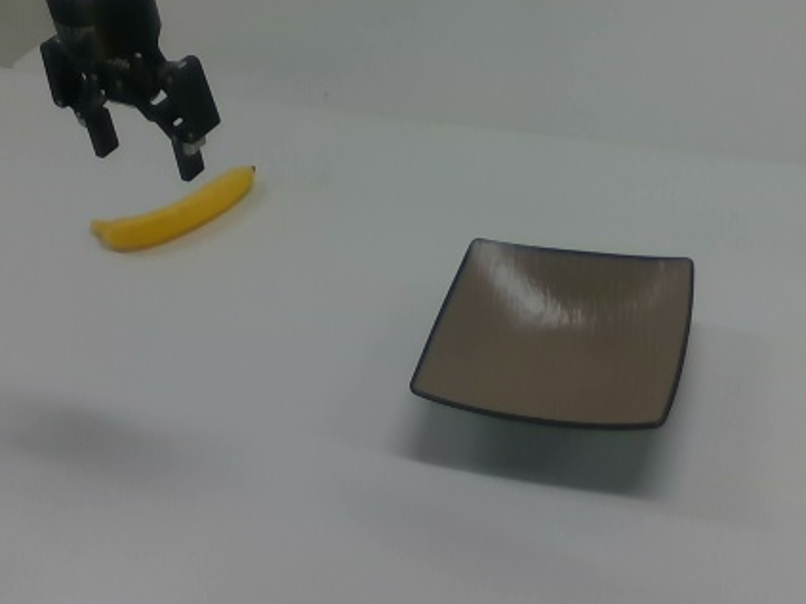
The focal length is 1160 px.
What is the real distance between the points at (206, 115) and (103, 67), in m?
0.09
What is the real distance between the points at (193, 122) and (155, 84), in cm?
4.2
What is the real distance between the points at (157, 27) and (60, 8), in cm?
7.3
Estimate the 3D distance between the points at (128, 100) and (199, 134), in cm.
6.6
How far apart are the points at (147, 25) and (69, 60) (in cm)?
9.8
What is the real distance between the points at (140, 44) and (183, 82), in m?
0.04
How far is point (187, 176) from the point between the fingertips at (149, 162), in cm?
5.1
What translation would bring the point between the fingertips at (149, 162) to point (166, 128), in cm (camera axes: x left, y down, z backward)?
-2.4, -2.5, 5.8
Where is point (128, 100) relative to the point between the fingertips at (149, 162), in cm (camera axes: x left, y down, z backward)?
0.6, -4.7, 5.0
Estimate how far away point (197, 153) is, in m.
0.89
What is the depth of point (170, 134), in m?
0.87
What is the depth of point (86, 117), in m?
0.92
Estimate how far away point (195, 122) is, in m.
0.85
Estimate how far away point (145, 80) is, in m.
0.85
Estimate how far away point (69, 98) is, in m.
0.93
